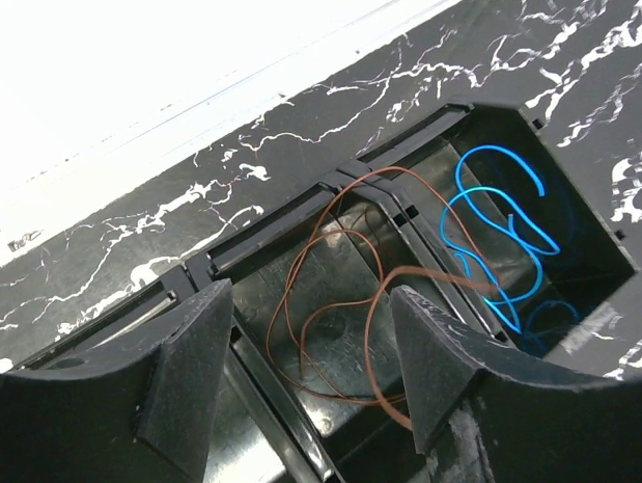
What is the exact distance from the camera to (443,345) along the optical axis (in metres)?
0.09

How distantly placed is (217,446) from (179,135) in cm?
22.3

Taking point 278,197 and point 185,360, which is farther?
point 278,197

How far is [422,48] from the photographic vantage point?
0.36 meters

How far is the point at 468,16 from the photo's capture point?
37.4 cm

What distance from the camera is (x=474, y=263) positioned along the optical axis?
1.047 feet

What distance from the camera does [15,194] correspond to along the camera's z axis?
29.4cm

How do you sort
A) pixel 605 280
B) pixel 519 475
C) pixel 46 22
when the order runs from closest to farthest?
pixel 519 475 < pixel 605 280 < pixel 46 22

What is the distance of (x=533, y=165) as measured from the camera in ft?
0.92

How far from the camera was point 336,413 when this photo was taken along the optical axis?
0.920ft

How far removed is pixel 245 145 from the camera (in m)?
0.31

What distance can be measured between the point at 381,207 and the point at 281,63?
0.18 m

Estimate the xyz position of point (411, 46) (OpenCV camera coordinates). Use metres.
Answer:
(0.080, -0.172, 0.356)

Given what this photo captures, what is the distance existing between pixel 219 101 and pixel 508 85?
257 mm

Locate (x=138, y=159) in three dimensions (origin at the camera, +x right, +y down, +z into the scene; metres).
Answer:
(-0.136, -0.061, 0.299)

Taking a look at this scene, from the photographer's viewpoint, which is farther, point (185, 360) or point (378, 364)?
point (378, 364)

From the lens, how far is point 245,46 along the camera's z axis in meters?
0.33

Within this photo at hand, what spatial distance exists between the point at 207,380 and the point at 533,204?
269mm

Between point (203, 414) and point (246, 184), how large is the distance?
0.21 meters

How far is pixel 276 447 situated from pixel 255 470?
0.284ft

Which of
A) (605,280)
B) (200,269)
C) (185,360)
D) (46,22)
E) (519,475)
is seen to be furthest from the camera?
(46,22)

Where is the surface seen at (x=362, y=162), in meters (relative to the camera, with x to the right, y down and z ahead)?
(0.029, -0.055, 0.285)
